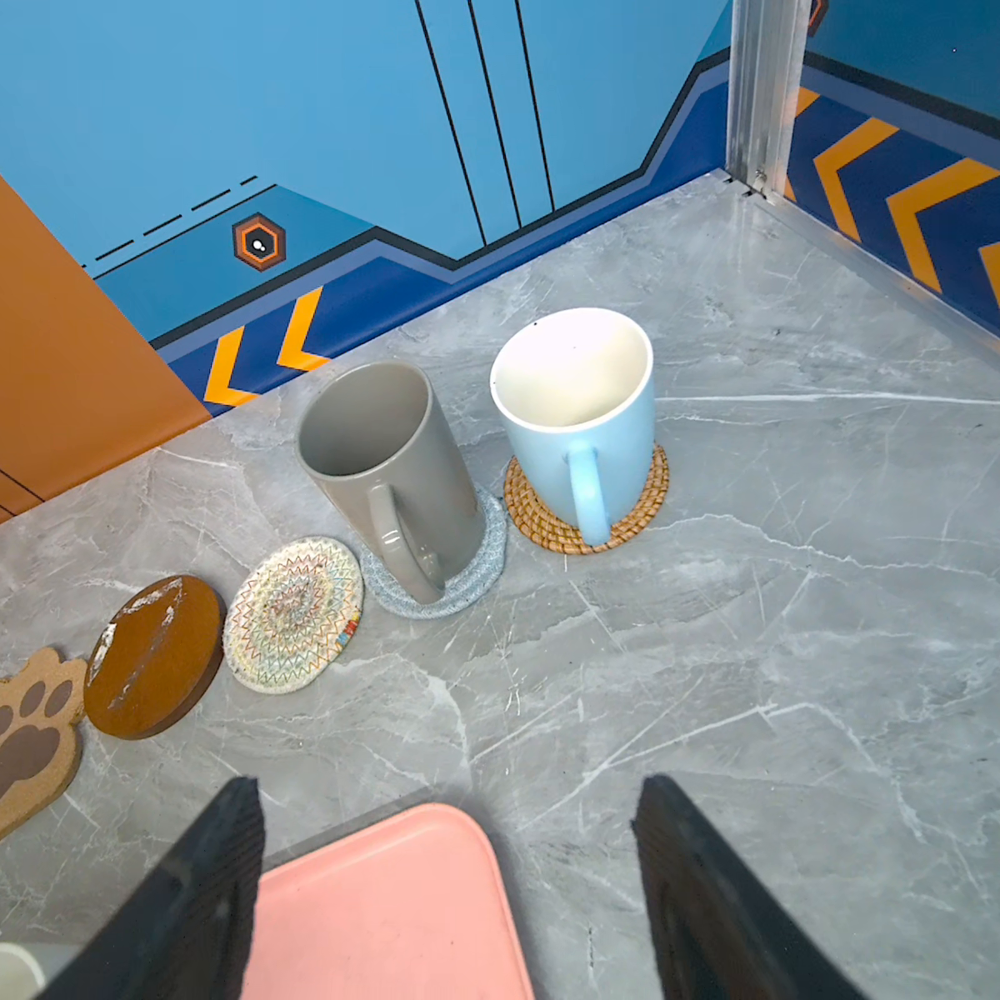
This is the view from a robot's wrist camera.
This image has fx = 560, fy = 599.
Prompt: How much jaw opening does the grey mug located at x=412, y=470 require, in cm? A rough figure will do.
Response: 7

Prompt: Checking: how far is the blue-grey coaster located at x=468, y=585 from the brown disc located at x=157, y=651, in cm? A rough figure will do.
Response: 23

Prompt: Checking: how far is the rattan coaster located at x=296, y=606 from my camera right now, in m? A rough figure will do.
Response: 0.39

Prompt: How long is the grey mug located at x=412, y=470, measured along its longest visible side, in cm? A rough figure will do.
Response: 13

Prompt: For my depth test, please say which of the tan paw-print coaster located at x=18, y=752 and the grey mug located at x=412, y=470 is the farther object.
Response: tan paw-print coaster

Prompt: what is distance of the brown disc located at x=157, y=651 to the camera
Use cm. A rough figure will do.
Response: 40

